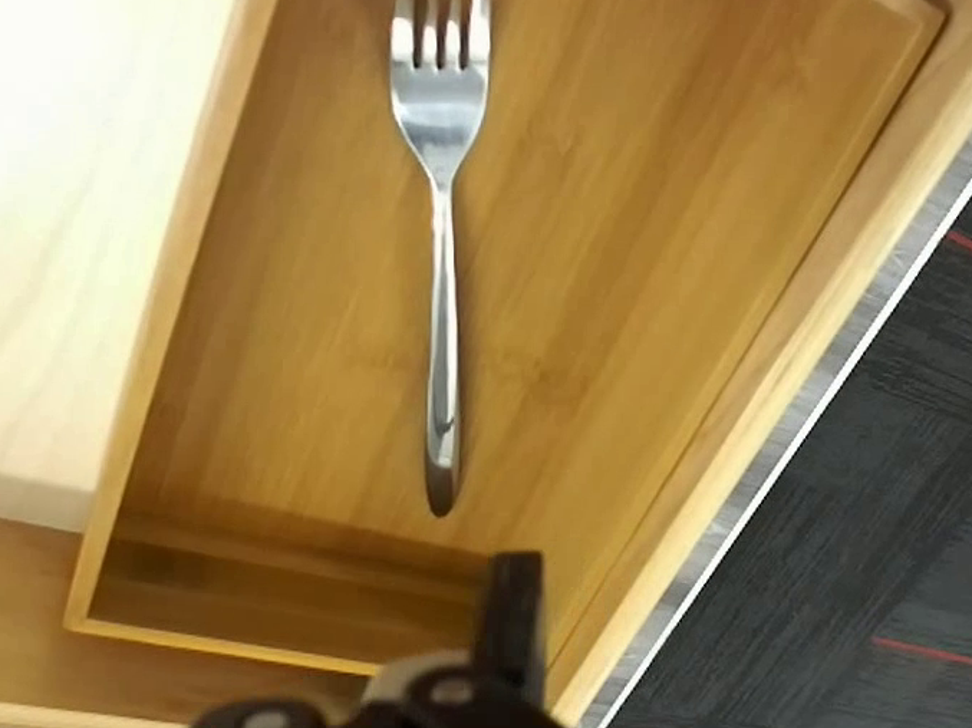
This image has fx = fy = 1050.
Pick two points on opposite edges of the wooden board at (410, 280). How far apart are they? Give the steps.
Actual span: about 15.9 cm
Opposite edges: (178, 215), (742, 373)
Span in pixels = sqrt((742 - 178)^2 + (373 - 215)^2) = 586 px
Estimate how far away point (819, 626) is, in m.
1.654
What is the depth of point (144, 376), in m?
0.271
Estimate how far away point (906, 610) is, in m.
1.691
